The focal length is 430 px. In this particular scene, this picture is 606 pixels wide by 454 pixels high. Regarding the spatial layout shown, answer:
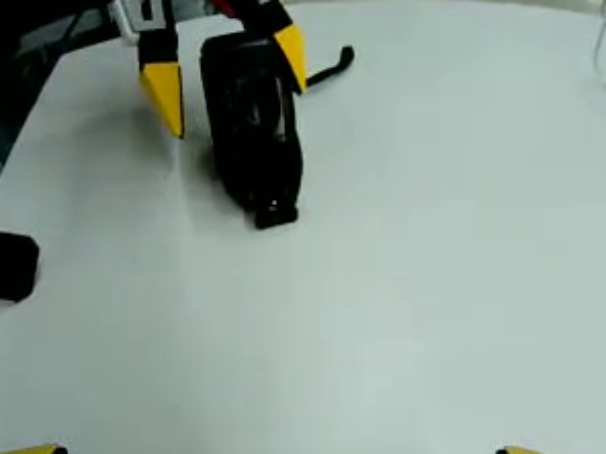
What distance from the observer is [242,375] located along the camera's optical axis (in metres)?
0.174

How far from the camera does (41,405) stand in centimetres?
15.8

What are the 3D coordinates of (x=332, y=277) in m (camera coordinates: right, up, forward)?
(0.015, -0.024, 0.210)

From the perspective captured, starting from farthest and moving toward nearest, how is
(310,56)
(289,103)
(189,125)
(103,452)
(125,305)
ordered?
1. (310,56)
2. (189,125)
3. (289,103)
4. (125,305)
5. (103,452)

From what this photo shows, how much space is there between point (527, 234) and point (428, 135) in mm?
104

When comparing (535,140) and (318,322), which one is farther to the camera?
(535,140)

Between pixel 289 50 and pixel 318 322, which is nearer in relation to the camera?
pixel 318 322

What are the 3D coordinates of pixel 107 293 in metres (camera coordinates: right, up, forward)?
(-0.100, -0.034, 0.205)

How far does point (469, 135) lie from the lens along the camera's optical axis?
0.969ft

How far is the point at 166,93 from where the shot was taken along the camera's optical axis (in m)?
0.257

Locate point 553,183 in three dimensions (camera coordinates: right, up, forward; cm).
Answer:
(17.0, 3.0, 25.8)

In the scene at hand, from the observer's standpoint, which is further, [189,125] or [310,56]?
[310,56]

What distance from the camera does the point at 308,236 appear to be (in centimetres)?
23.0

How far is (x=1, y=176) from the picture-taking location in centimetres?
29.2

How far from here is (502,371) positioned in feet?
0.557

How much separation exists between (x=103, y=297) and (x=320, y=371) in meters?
0.116

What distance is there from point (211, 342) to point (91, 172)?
17.3cm

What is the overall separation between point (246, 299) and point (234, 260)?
0.086ft

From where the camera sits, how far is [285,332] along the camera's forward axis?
0.618 feet

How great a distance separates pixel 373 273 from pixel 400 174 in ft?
0.268

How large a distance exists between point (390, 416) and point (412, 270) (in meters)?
0.077

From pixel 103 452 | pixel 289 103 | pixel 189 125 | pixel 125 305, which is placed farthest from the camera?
pixel 189 125

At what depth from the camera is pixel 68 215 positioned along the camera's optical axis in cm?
24.9
